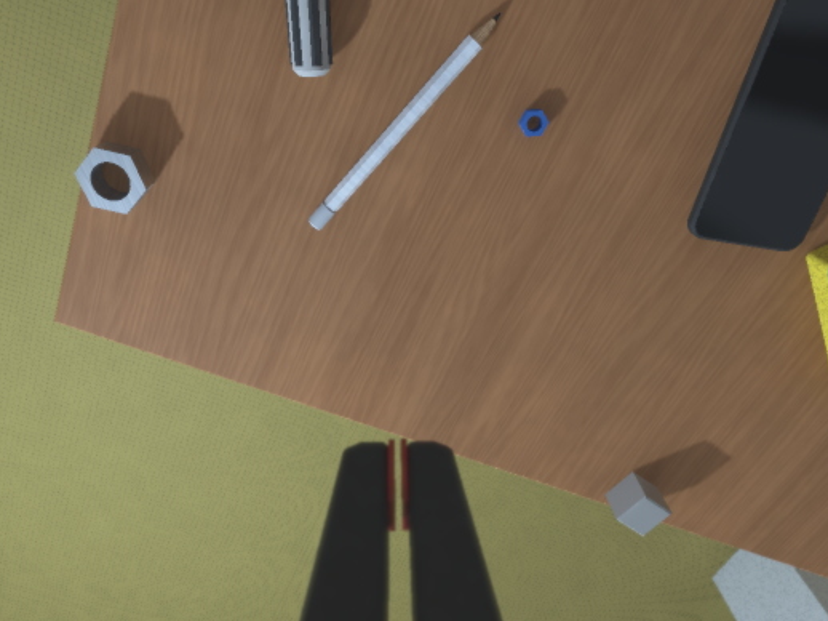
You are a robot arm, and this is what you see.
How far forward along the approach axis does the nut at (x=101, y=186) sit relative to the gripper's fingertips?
approx. 10.2 inches
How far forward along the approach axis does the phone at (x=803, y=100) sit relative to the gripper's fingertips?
approx. 10.5 inches
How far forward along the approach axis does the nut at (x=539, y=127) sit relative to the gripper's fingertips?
approx. 10.5 inches
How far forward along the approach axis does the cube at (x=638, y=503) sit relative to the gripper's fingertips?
approx. 9.8 inches
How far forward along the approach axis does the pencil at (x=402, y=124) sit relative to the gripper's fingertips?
approx. 10.3 inches
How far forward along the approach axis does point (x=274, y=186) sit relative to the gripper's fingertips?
approx. 10.6 inches
